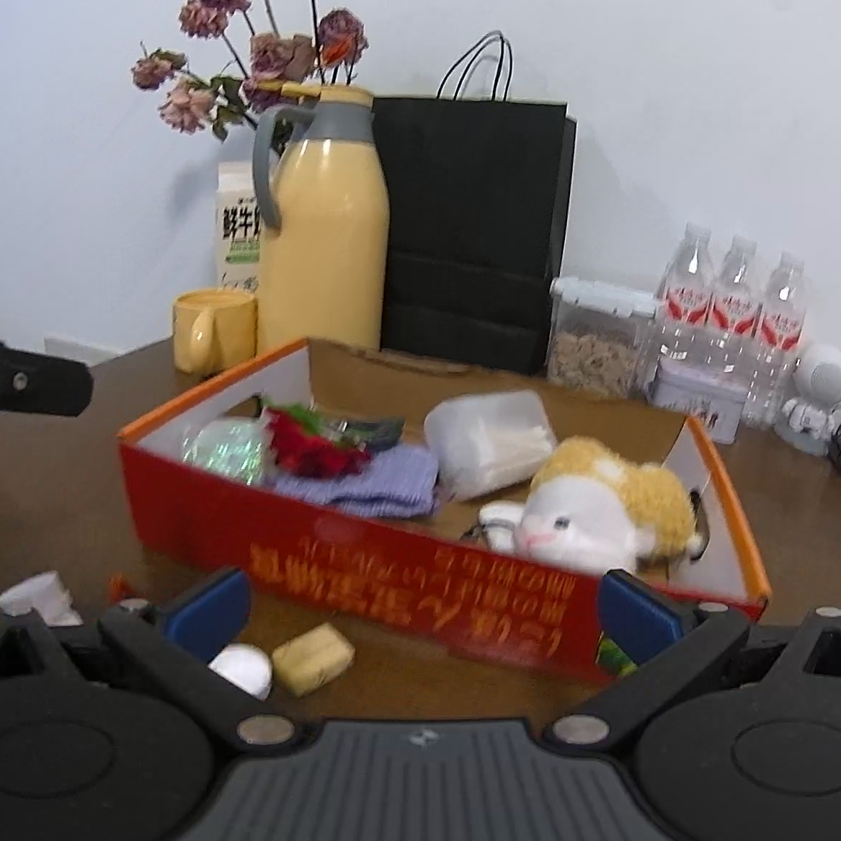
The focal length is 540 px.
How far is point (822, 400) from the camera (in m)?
0.528
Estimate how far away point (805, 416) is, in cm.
55.1
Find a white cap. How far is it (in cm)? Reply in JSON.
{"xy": [242, 665], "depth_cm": 21.1}
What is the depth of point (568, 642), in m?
0.220
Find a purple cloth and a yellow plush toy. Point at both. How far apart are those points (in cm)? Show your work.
Purple cloth: pixel (394, 486), depth ≈ 28.7 cm
Yellow plush toy: pixel (598, 512), depth ≈ 24.8 cm
Difference across the image ≈ 10.1 cm
Depth difference = 28.7 − 24.8 = 3.9 cm
Total distance = √(difference across the image² + depth difference²) = √(10.1² + 3.9²) = 10.8 cm
